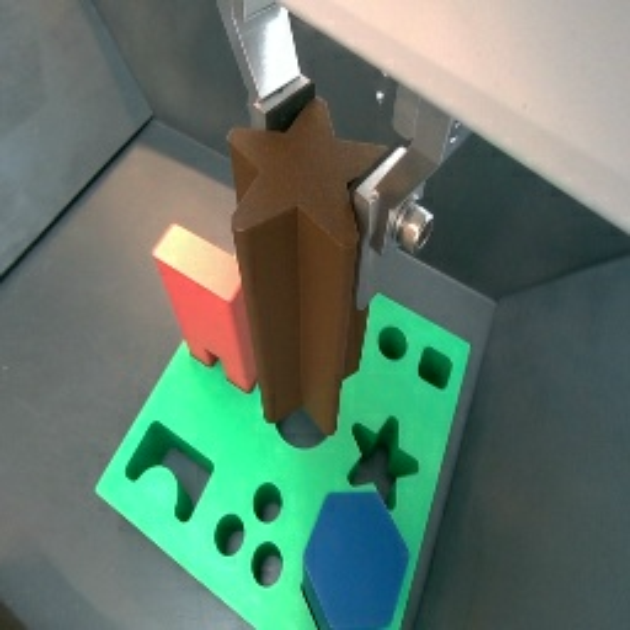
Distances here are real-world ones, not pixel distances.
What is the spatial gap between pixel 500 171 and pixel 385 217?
0.303 meters

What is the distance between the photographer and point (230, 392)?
0.324 meters

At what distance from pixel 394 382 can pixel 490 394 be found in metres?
0.103

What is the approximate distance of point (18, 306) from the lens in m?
0.417

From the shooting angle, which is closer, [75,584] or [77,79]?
[75,584]

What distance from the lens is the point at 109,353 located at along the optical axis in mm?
394

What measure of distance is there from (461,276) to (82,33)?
0.532m

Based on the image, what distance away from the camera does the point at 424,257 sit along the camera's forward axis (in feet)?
1.453

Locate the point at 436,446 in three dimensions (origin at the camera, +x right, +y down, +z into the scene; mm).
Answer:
(103, 79, 306)

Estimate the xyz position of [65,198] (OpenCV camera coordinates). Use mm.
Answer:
(-300, -108, 471)

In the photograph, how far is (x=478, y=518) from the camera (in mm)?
302

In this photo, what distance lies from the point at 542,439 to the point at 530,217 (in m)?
0.161

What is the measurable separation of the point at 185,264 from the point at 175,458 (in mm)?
163

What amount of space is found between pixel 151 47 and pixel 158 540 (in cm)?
45.4

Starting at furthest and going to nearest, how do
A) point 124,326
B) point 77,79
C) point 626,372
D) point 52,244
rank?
point 77,79, point 52,244, point 124,326, point 626,372

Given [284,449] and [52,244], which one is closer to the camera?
[284,449]

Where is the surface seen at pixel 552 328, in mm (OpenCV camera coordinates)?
(224, 9, 349)

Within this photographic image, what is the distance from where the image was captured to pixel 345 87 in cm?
40.3

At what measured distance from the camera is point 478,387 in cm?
37.3

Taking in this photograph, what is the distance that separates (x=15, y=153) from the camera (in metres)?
0.444

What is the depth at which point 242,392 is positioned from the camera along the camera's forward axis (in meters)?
0.324

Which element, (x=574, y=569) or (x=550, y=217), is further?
(x=550, y=217)

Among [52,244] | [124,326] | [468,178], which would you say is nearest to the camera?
[468,178]
